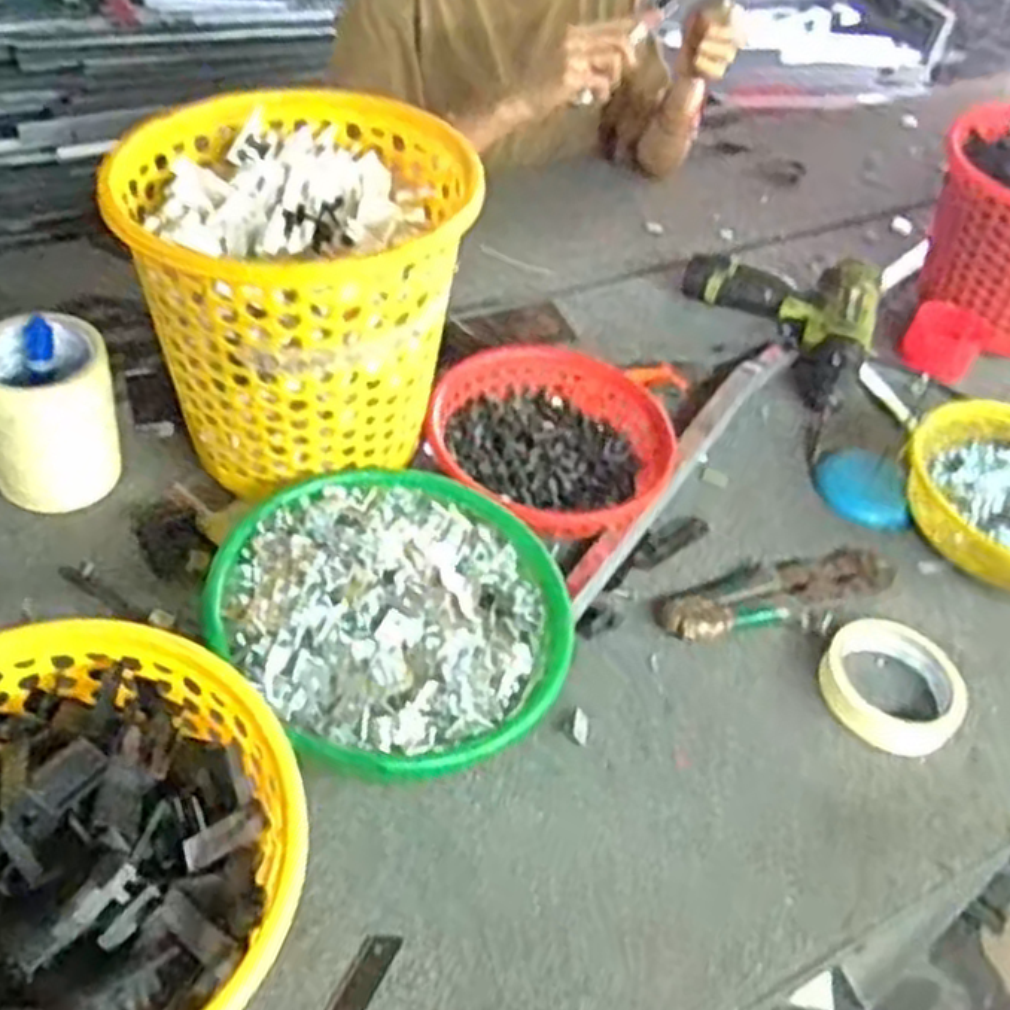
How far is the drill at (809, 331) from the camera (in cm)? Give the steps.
Edges: (681, 290), (882, 291)
Real span ≈ 19.3 cm
Span in pixels = √((882 − 681)² + (291 − 290)²) = 201 px
Focal length ≈ 1030 px
Depth = focal length × real span / span in pixels = 1030 × 19.3 / 201 = 98.9 cm
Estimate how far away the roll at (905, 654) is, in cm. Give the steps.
Edges: (829, 637), (962, 726)
Real span ≈ 11.3 cm
Span in pixels = √((962 − 829)² + (726 − 637)²) = 160 px
Depth = focal length × real span / span in pixels = 1030 × 11.3 / 160 = 72.7 cm
